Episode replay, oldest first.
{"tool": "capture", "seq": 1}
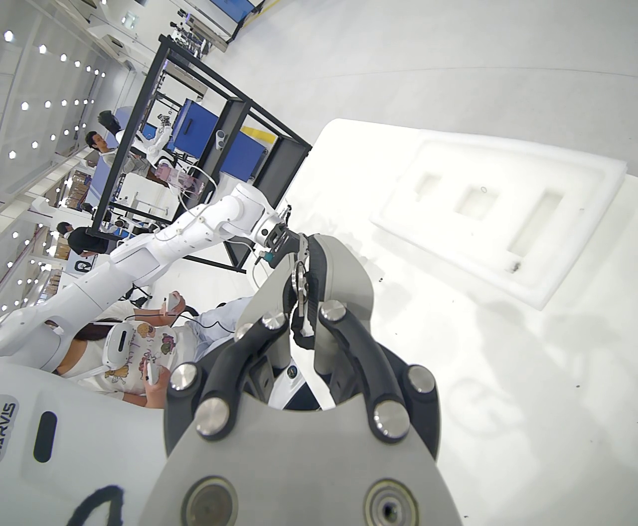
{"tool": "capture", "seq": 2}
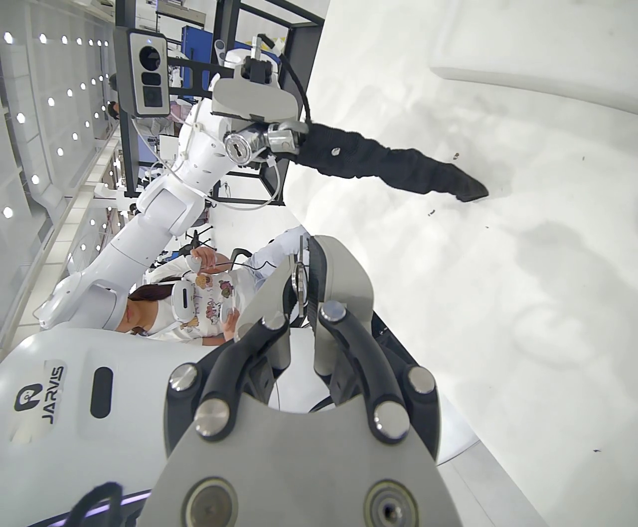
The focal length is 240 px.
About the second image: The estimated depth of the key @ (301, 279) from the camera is eleven centimetres.
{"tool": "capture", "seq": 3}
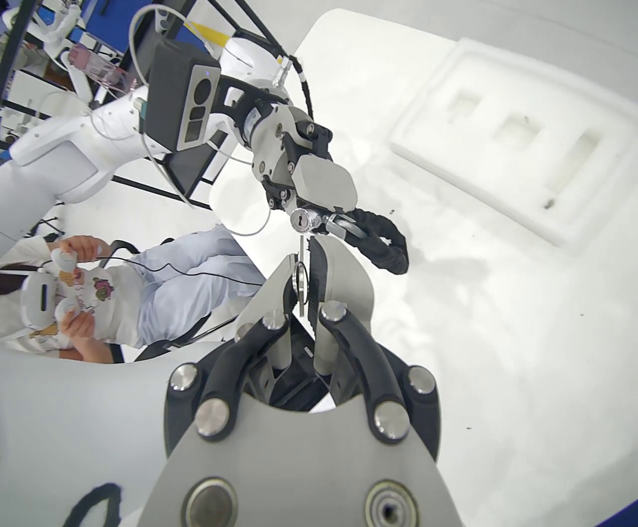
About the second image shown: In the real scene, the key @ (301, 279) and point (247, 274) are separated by ninety-seven centimetres, point to point.
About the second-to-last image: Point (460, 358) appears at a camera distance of thirty-three centimetres.
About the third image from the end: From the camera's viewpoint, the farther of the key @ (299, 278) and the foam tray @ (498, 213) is the foam tray.
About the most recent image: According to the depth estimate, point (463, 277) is thirty-seven centimetres from the camera.
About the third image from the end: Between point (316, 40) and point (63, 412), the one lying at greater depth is point (316, 40).
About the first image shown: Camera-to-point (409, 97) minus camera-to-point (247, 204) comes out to eighty-five centimetres.
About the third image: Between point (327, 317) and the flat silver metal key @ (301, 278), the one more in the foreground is point (327, 317).
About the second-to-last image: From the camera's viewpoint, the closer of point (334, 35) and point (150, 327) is point (334, 35).
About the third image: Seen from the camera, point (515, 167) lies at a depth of thirty-two centimetres.
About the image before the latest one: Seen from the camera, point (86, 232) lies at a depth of four hundred sixty-five centimetres.
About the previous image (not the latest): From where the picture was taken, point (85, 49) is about four hundred twenty-six centimetres away.
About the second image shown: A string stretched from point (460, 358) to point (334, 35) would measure sixty-eight centimetres.
